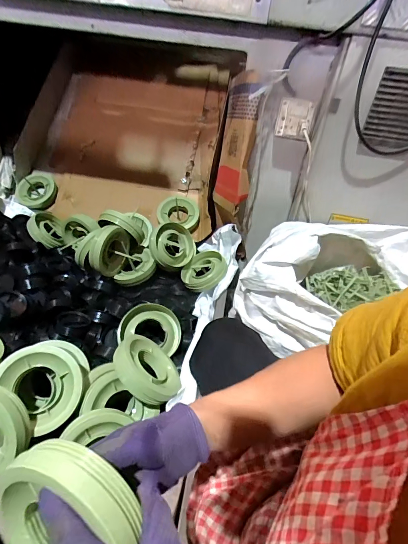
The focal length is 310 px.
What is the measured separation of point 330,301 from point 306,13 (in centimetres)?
58.0

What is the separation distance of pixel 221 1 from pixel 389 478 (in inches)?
29.55

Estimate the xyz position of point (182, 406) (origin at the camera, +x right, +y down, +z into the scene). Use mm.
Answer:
(-23, 139, 323)

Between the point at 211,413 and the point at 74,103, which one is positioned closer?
the point at 211,413

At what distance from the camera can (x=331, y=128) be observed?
749mm

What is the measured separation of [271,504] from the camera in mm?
325

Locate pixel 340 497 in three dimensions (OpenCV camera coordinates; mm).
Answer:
(90, 148, 205)

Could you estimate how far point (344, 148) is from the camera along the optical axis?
778 millimetres

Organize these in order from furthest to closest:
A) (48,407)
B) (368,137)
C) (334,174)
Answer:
(334,174)
(368,137)
(48,407)

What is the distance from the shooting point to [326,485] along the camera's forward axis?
218 mm

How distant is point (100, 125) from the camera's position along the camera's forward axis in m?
1.104

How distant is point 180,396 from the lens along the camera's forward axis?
58.6cm

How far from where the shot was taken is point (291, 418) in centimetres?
33.0

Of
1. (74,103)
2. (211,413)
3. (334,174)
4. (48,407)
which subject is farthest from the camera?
(74,103)

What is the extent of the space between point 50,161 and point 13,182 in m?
0.142

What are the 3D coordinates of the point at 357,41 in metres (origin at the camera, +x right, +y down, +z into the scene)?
(0.305, -0.456, 0.620)

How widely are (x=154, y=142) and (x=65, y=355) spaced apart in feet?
2.928

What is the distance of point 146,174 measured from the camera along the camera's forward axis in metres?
1.050

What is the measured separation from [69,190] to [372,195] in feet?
3.015

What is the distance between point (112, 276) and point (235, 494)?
597mm

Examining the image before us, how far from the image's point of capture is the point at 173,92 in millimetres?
1078

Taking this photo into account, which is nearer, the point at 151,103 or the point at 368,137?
the point at 368,137
